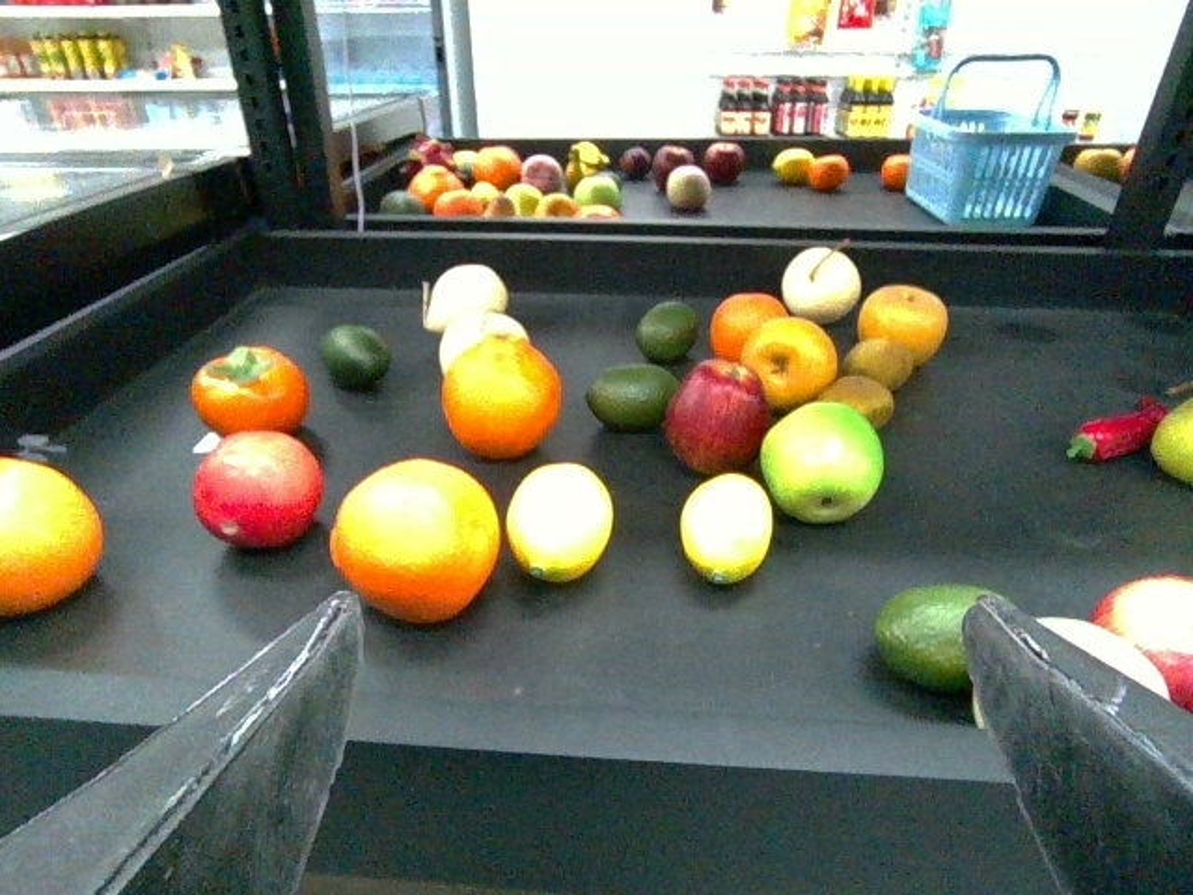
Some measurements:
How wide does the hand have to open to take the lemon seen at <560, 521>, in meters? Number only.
0.071
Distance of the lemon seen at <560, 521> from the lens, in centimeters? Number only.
47.1
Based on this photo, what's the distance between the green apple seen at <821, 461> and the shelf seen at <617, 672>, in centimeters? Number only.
21.1
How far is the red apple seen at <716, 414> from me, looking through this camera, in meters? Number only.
0.575
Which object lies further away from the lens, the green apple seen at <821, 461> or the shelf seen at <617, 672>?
green apple
